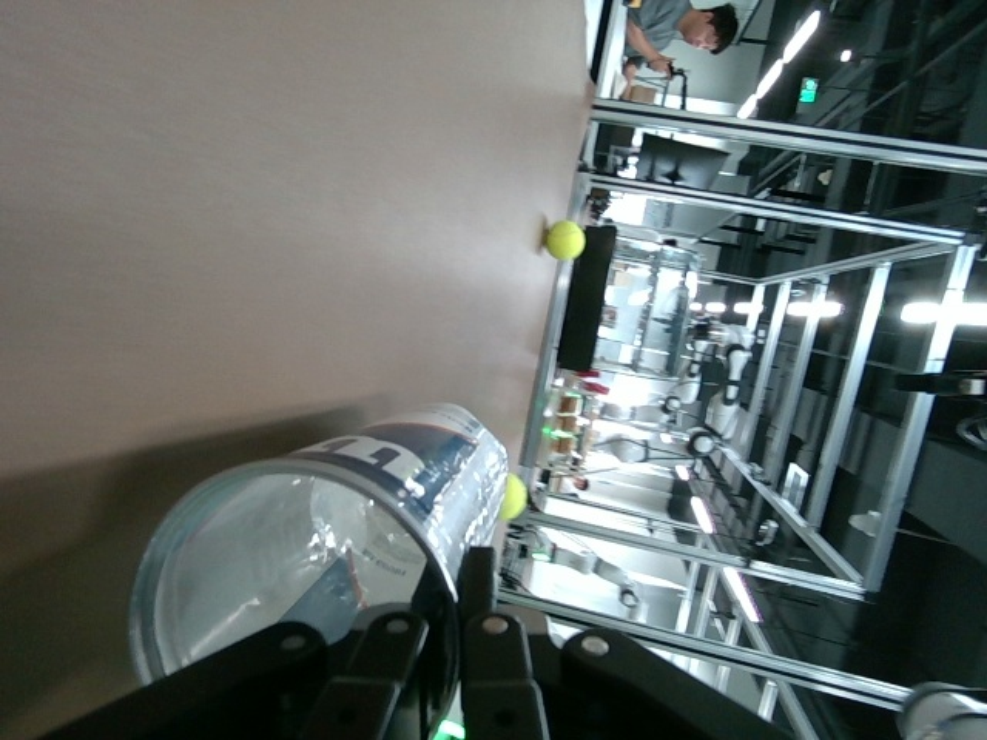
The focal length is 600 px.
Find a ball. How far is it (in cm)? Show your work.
Location: (566, 238)
Edge pixels: (565, 221), (565, 259)
Size in pixels = 259 - 221 = 38 px
Real size ≈ 6.4 cm
Distance = focal length · real size / size in pixels = 600 · 6.4 / 38 = 101.1 cm
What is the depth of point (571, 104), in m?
1.020
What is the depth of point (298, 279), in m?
0.225
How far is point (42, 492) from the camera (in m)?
0.131
